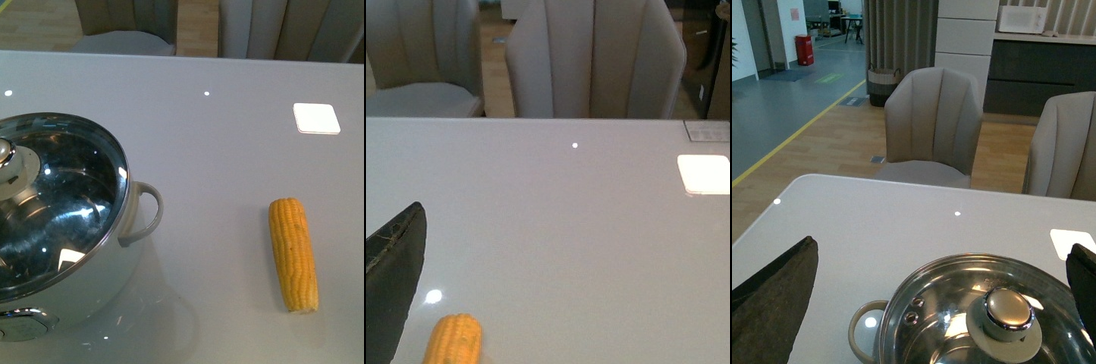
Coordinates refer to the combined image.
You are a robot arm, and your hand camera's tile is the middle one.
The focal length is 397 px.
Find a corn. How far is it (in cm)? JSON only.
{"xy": [453, 339], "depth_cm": 37.0}
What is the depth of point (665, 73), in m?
0.91
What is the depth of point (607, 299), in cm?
47.2
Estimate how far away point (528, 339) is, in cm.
42.1
